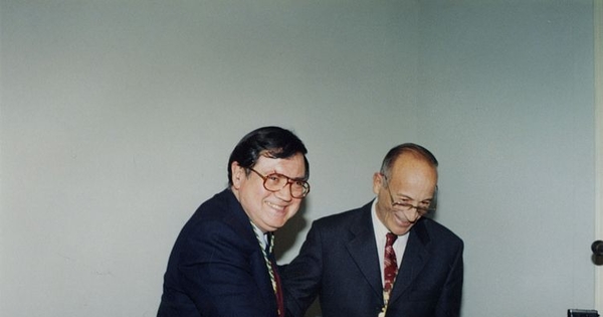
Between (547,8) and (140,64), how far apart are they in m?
1.77

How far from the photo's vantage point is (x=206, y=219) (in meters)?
1.52

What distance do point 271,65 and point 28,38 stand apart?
3.51 ft

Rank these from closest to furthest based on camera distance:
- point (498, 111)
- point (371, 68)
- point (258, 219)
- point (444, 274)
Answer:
point (258, 219)
point (444, 274)
point (498, 111)
point (371, 68)

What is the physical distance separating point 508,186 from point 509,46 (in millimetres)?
655

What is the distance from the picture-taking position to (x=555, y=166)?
226 cm

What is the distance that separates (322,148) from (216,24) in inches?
33.3

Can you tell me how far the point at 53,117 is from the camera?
1.93 m

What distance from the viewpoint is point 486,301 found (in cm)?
260

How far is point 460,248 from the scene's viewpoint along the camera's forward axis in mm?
2152

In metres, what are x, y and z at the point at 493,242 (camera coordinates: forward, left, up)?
(2.54, -0.93, -0.40)

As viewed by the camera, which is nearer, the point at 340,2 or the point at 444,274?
the point at 444,274

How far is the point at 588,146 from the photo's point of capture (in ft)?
6.97

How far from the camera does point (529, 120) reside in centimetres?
236

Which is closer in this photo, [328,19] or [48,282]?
[48,282]

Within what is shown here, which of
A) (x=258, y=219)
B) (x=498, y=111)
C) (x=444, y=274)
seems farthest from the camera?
(x=498, y=111)

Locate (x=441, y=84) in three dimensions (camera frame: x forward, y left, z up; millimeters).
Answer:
(2945, -783, 416)

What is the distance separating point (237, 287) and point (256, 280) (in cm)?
16

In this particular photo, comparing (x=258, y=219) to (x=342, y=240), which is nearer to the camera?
(x=258, y=219)

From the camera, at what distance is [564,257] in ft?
7.27

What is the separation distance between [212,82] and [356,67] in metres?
0.92

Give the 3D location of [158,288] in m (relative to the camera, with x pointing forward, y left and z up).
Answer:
(2.21, 0.60, -0.54)

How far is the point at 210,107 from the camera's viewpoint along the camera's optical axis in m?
2.34
